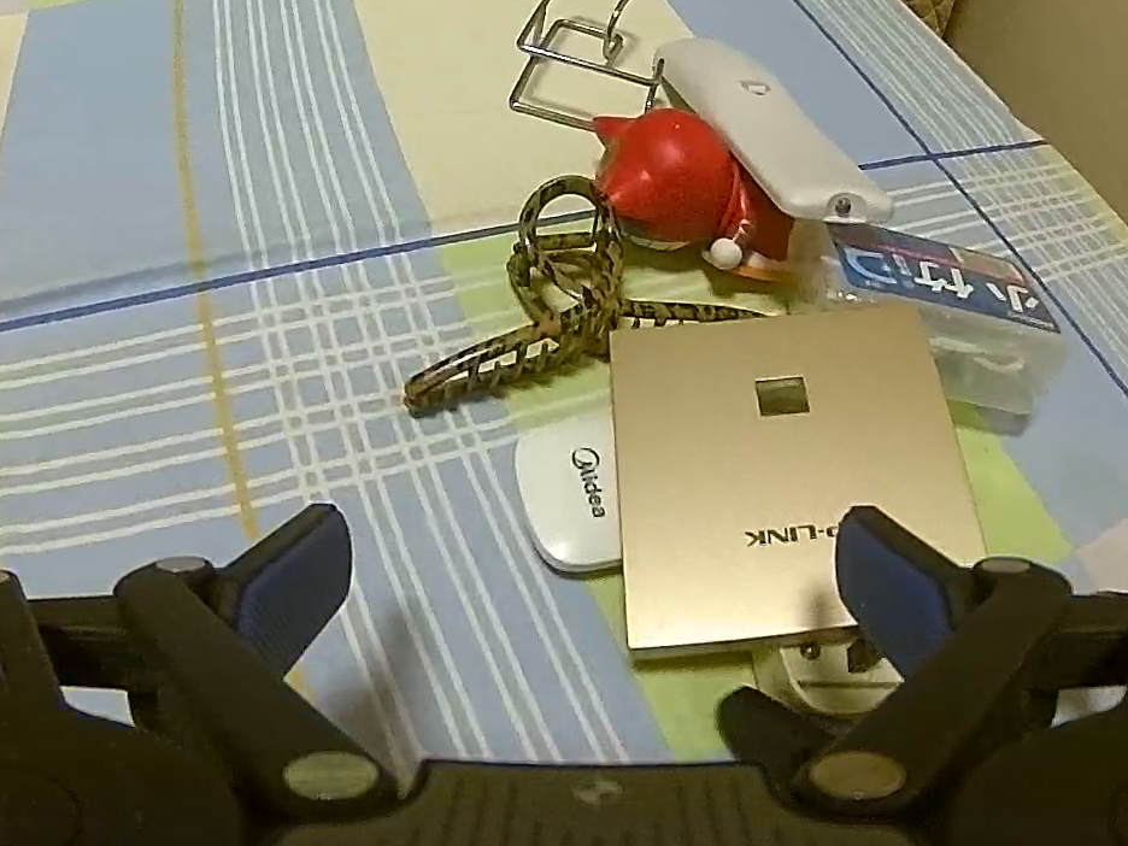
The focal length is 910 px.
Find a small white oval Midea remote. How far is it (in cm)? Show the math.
Location: (564, 506)
Endpoints: (521, 500), (614, 494)
Span in the image = √((614 - 521)² + (500 - 494)²) = 93 px
Actual span ≈ 2.3 cm
Depth = focal length · actual span / span in the image = 910 · 2.3 / 93 = 22.5 cm
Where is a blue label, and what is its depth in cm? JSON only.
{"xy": [939, 276], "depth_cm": 26.4}
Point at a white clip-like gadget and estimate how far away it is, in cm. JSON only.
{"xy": [769, 129], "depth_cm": 28.9}
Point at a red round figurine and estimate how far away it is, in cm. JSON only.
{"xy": [679, 181], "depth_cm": 27.5}
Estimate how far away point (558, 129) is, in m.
0.335
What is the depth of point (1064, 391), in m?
0.300
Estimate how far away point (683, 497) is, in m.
0.210
